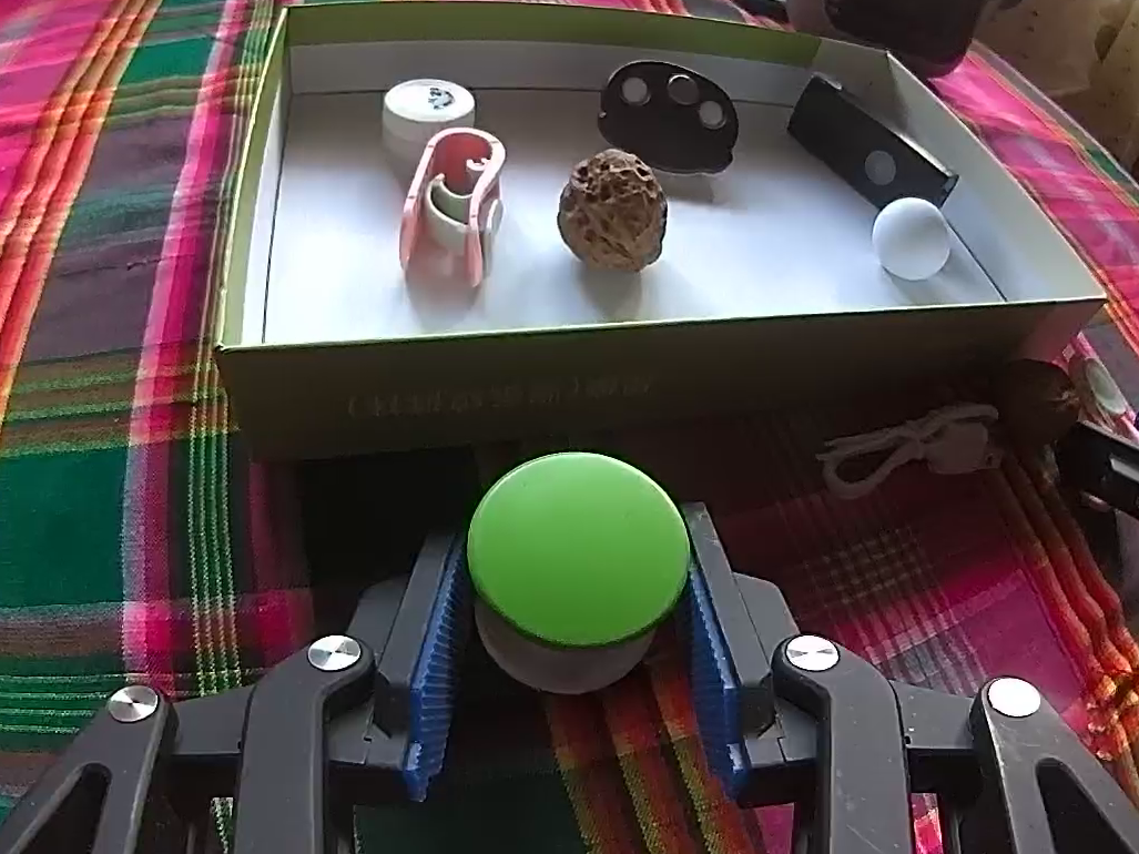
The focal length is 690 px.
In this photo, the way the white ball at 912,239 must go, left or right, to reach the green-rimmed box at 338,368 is left.
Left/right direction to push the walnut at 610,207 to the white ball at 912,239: right.
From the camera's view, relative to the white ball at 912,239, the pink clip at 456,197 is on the left.
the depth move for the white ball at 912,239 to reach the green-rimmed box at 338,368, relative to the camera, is closer
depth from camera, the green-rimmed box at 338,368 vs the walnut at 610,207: closer
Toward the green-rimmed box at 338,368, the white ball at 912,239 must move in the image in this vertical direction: down.
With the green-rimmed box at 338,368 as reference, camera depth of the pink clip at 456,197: farther.
